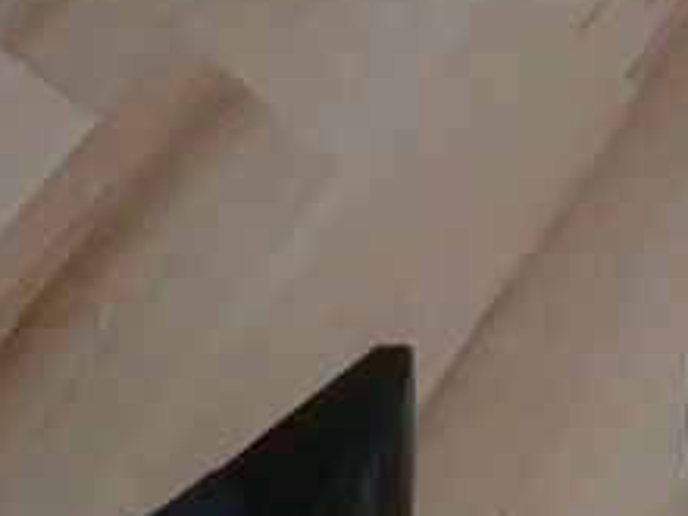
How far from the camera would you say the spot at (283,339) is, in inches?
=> 8.9 inches
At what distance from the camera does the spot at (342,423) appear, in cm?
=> 8.5 centimetres
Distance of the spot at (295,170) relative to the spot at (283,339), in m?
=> 0.038 metres
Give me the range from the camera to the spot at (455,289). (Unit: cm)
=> 23.7 centimetres
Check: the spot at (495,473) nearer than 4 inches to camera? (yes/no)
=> no
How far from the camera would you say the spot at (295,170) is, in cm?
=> 23.0 centimetres
